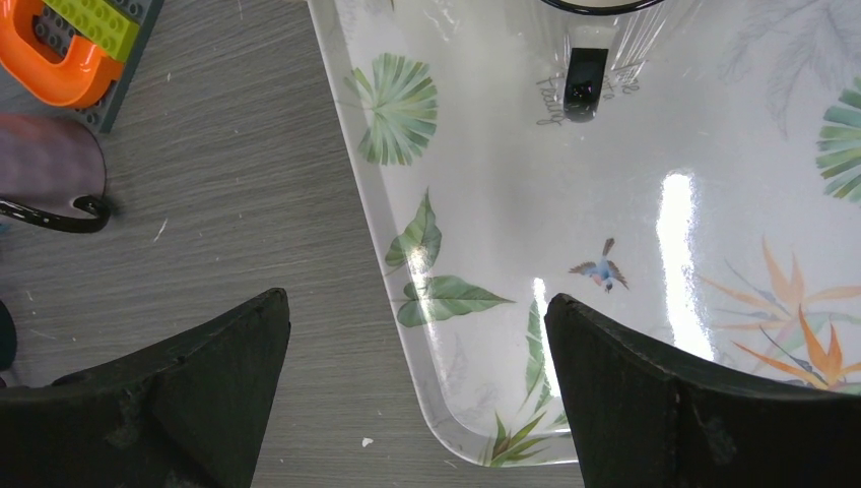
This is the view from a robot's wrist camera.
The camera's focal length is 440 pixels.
Would shifting the gripper to the right, as the camera sees it, shrink its sideways misalignment with the black mug @ (593, 36)?
(A) yes (B) no
-> A
From the wrist camera's view, if the gripper slides left, is it moving toward or away from the black mug @ (593, 36)?
(A) toward (B) away from
-> B
